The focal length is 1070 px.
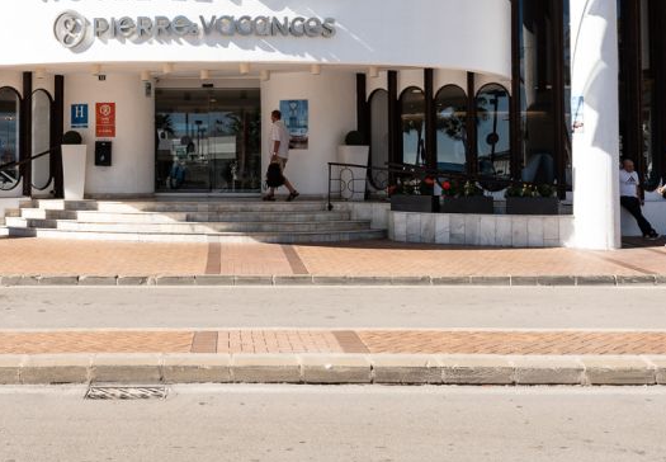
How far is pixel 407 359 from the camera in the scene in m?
8.64

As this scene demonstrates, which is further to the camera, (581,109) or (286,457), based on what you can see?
(581,109)

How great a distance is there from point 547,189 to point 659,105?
4946mm

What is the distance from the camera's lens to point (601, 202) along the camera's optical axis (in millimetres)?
19051

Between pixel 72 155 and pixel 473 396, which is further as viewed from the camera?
pixel 72 155

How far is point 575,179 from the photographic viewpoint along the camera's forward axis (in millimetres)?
19282

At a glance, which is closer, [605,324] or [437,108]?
[605,324]

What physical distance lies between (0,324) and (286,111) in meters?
13.9

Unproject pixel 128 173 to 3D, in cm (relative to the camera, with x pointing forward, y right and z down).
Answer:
(2362, -458, -129)

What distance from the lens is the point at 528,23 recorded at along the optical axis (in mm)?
22665

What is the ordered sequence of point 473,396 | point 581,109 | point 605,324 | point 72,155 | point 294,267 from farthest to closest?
point 72,155 → point 581,109 → point 294,267 → point 605,324 → point 473,396

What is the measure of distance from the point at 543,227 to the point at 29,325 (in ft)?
36.9

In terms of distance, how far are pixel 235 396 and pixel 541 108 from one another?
16145 mm

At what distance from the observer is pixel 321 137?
23.9m

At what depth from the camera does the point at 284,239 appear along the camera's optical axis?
2014cm

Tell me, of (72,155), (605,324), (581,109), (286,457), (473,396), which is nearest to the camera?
(286,457)

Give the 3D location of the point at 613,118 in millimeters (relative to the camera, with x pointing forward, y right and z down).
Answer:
(19025, 4789, -1973)

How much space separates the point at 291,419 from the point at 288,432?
0.32 m

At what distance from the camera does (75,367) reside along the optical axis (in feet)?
26.8

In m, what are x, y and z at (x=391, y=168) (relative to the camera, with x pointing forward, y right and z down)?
(22.97, 1.21, -1.36)

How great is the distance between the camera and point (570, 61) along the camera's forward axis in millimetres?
21409

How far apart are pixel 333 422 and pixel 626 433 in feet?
5.97

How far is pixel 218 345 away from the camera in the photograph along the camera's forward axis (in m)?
9.11
